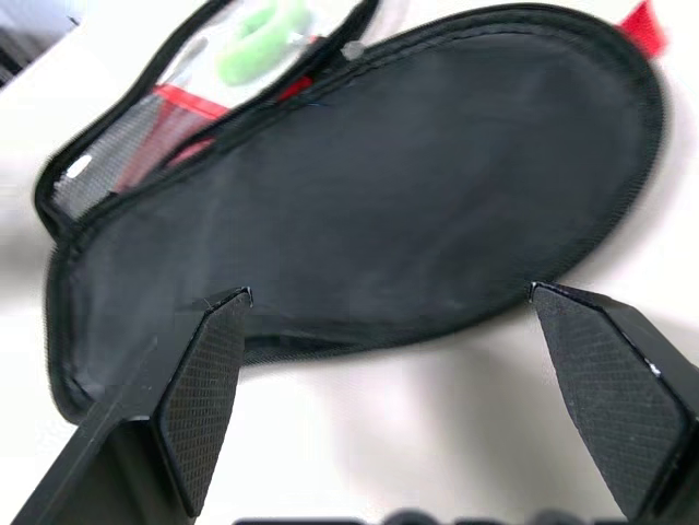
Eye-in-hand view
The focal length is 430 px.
Between the point at 374,65 and the point at 179,158, the one more in the foreground is the point at 374,65.
The point at 46,384 appears at a camera distance of 22.0 centimeters.
From the viewpoint of this photo, the point at 177,386 is 6.4 centimeters away.
From where the picture was taken, the point at 423,416 is about 13.7 centimeters away.
